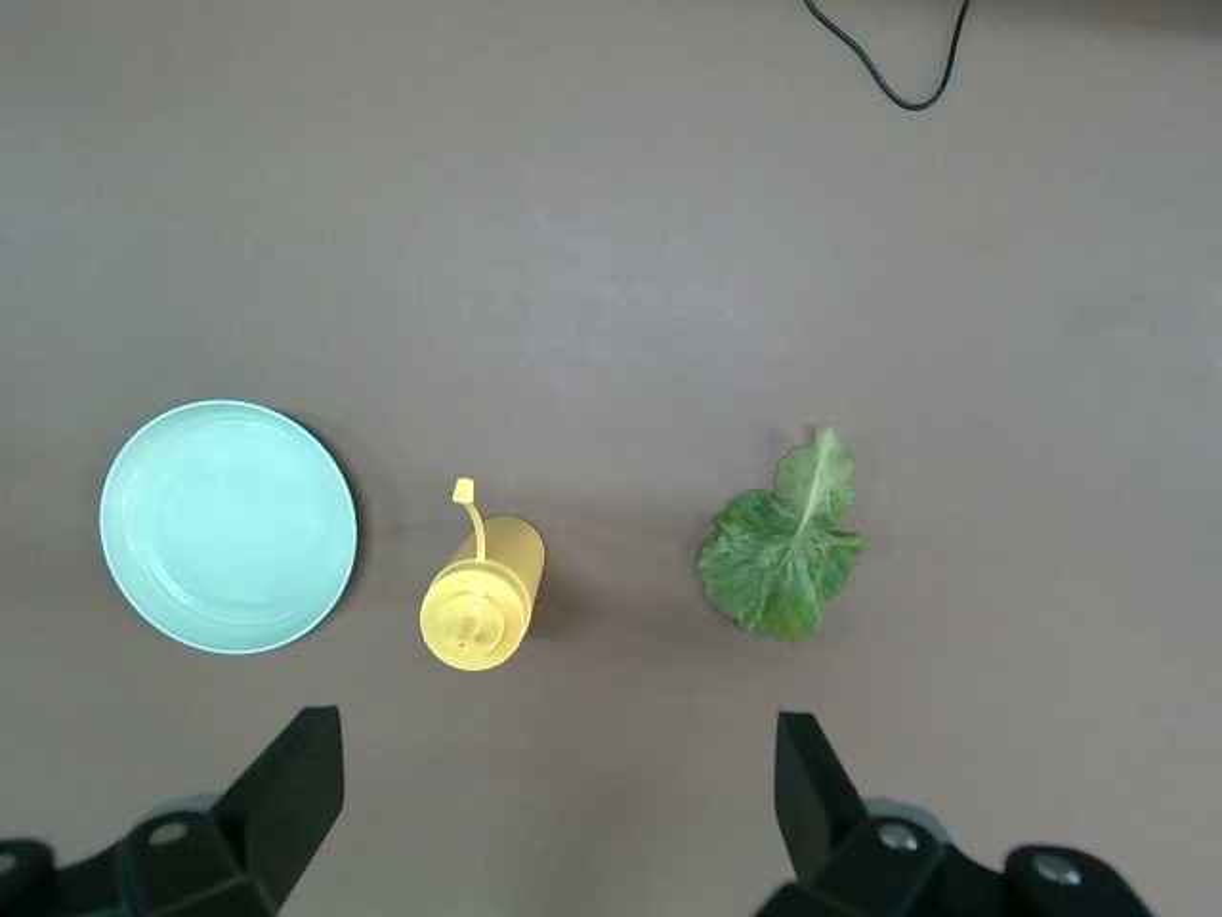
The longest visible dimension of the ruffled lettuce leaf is 16.3 cm.
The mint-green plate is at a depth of 58.1 cm.
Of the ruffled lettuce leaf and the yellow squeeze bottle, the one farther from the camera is the ruffled lettuce leaf.
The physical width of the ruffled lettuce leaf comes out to 10.6 cm.
